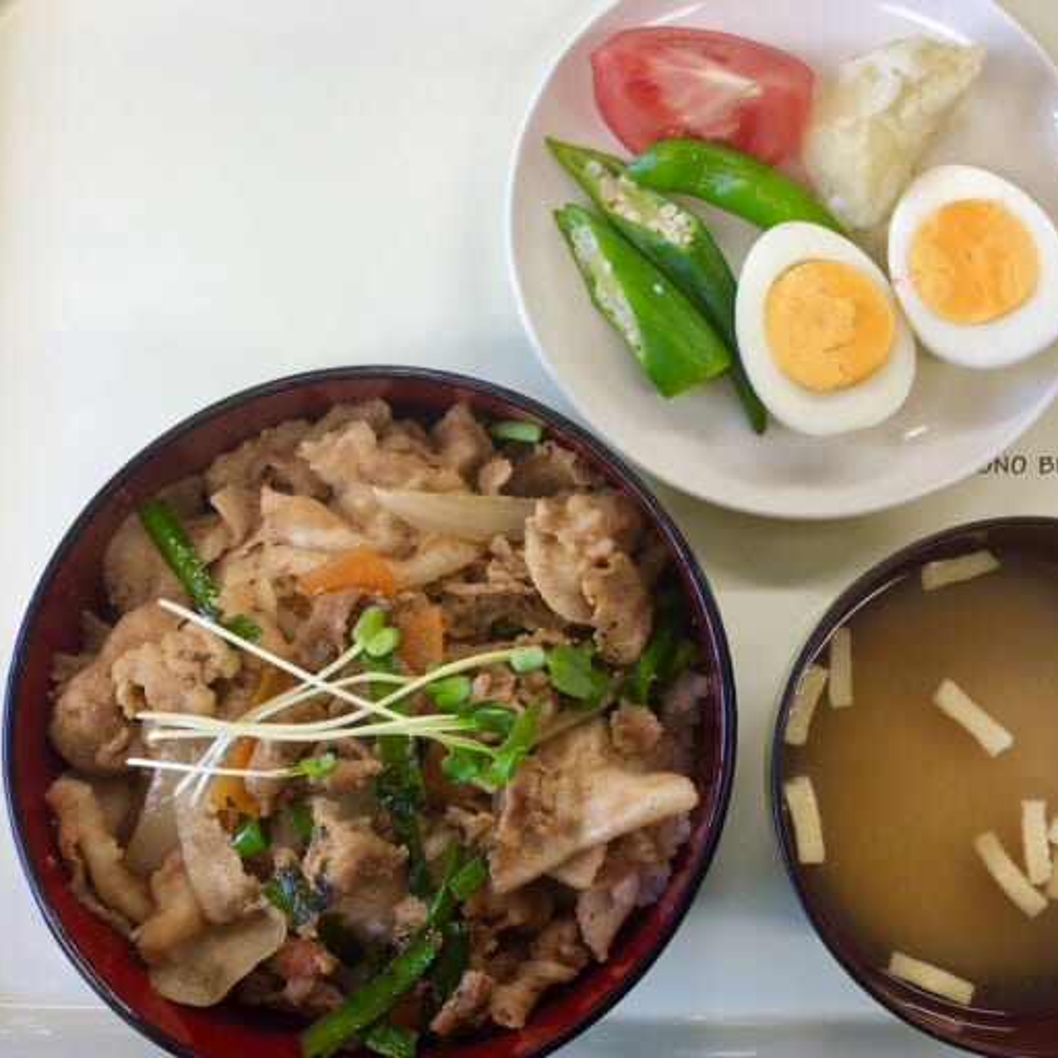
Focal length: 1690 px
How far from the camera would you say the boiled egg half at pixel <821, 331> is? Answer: 40 centimeters.
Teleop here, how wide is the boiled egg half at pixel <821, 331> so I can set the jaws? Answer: 4 centimeters.
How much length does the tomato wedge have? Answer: 6 centimeters.
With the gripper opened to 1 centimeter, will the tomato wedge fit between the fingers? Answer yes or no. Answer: No.
